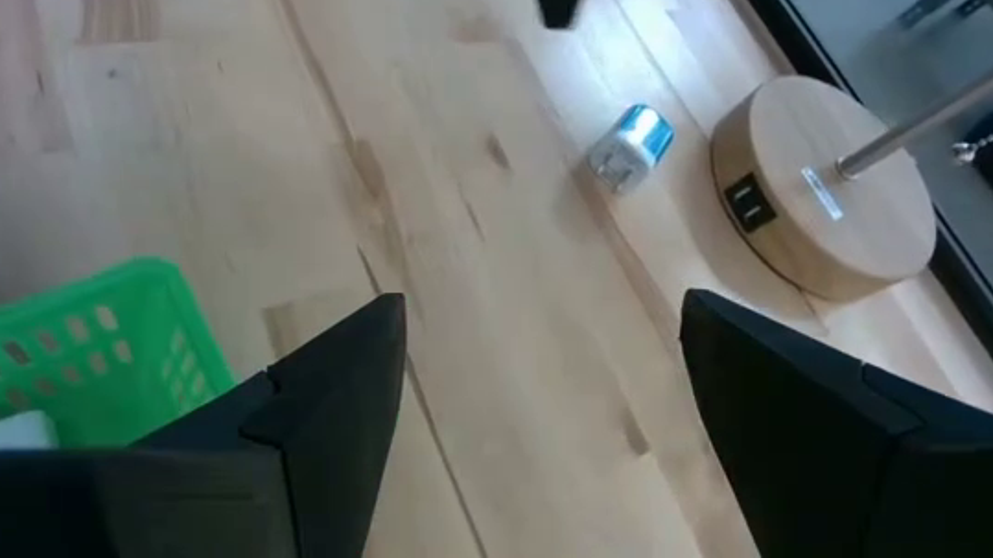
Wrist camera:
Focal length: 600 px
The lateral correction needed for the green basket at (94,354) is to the left.
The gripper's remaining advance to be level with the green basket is 0.054 m.
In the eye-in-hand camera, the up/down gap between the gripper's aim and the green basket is 0.042 m down.
